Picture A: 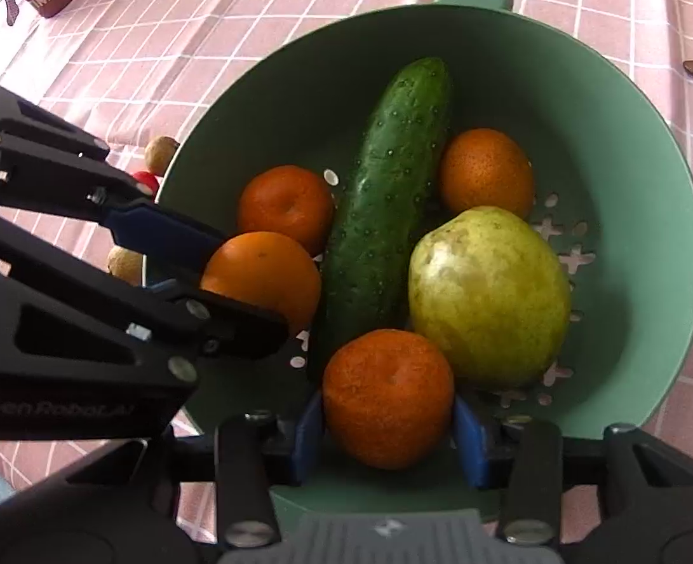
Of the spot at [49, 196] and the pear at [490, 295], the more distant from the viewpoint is the pear at [490, 295].
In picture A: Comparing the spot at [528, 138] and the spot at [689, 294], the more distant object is the spot at [528, 138].
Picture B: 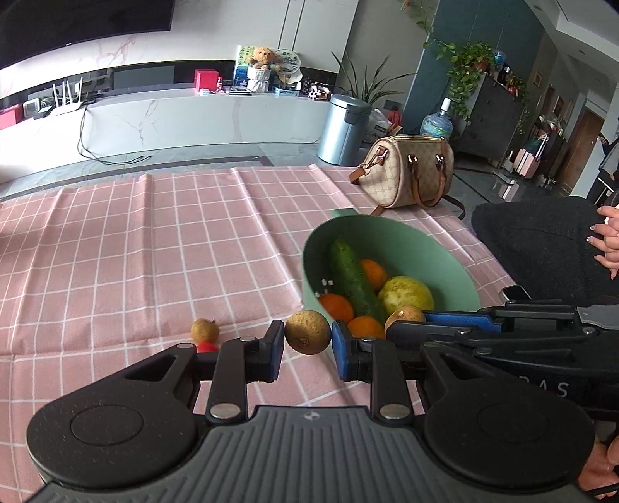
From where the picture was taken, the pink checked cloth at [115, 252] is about 30.6 cm away.
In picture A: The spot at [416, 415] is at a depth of 12.0 cm.
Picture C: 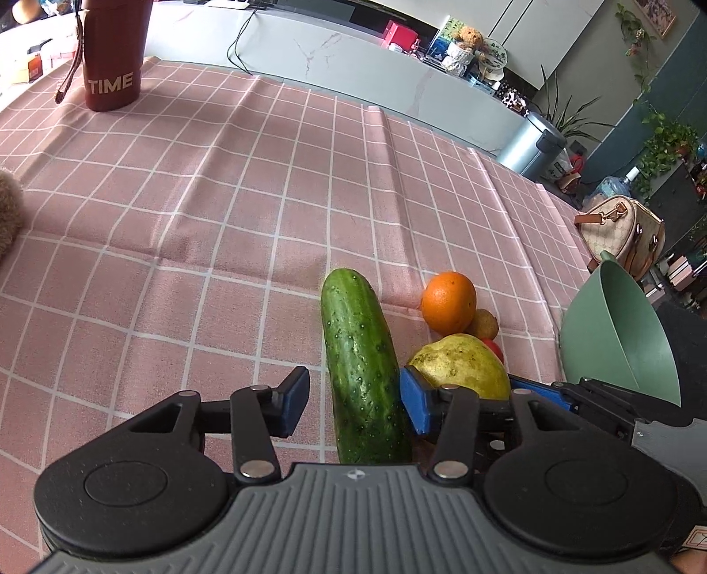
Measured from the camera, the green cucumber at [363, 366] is 15.4 cm away.
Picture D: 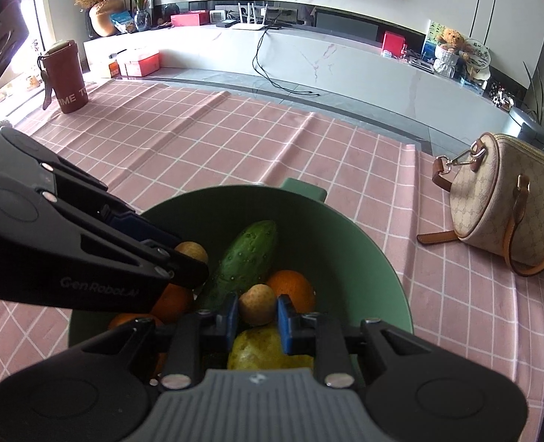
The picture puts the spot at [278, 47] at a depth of 135.3 cm.
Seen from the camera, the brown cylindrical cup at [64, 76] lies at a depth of 38.8 cm.
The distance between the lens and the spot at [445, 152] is 116.3 cm.
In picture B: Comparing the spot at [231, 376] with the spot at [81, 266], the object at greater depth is the spot at [81, 266].
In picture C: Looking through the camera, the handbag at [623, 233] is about 39.6 cm away.
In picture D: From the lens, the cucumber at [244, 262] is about 17.9 cm away.
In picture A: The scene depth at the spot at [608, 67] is 14.2 cm.
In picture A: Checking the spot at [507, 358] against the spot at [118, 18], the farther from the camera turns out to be the spot at [118, 18].
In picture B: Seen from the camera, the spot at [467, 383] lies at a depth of 6.6 cm.
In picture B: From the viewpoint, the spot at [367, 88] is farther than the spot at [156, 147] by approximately 43.1 cm.
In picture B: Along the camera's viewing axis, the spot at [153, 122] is 125.0 cm out.
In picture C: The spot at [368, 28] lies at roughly 129.4 cm from the camera.
